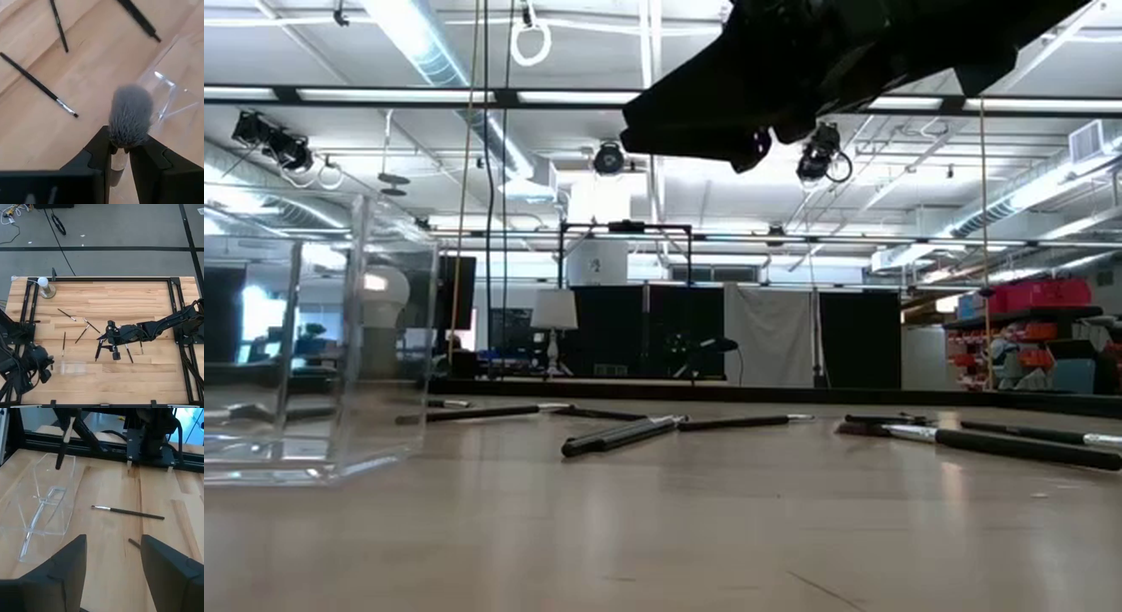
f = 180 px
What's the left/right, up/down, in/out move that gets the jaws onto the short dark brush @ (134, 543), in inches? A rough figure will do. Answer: right by 2, then down by 4, then forward by 7
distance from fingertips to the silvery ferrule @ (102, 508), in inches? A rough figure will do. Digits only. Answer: 10
